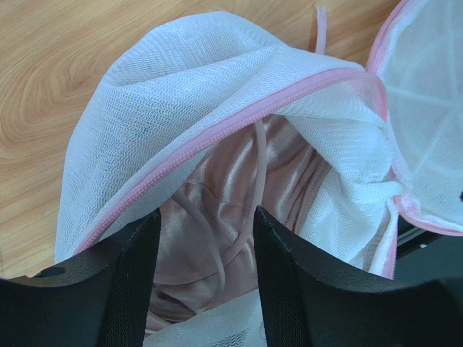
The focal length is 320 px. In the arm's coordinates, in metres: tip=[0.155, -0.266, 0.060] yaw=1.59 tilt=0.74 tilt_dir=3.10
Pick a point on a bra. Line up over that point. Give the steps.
Bra: at (214, 188)
Spot straight below the gripper: (204, 202)
Gap right in the image ≈ 0.005 m
Gap up in the image ≈ 0.008 m
Image right, in the arm's axes = (cos(yaw), sin(yaw)) = (cos(1.59), sin(1.59)) = (-0.019, 1.000)
Image up, in the arm's axes = (-sin(yaw), cos(yaw)) = (-1.000, -0.019)
Move = gap right × image right + gap up × image up = 0.005 × (-0.019, 1.000) + 0.008 × (-1.000, -0.019) = (-0.008, 0.005) m
Target = tip + move = (0.155, -0.266) + (-0.008, 0.005) = (0.147, -0.261) m
Length of the move = √((-0.008)² + 0.005²) = 0.009 m
Lined up before the move (within 0.02 m)? 0.009 < 0.02, so yes
